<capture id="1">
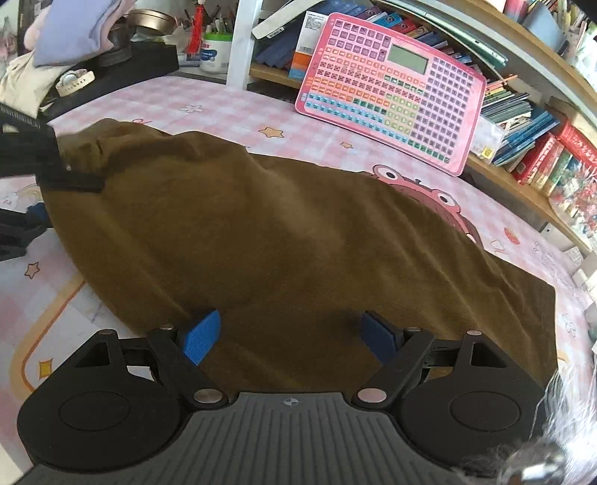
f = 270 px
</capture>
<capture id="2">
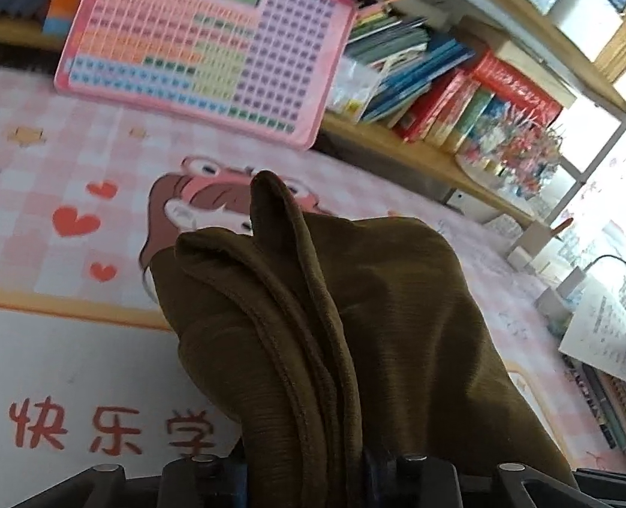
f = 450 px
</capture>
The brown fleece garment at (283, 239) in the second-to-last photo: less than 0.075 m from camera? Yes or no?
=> No.
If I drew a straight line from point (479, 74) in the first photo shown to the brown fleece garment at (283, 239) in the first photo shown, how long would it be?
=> 0.494 m.
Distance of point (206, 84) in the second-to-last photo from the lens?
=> 0.471 m.
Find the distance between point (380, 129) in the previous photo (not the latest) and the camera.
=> 0.413 m.
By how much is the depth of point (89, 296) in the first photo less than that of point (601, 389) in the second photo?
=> 0.302 m.
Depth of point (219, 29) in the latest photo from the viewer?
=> 0.452 m.
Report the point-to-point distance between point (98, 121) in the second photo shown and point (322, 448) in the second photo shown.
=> 0.389 m.
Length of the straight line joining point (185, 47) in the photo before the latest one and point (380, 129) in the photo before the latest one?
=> 0.535 m.
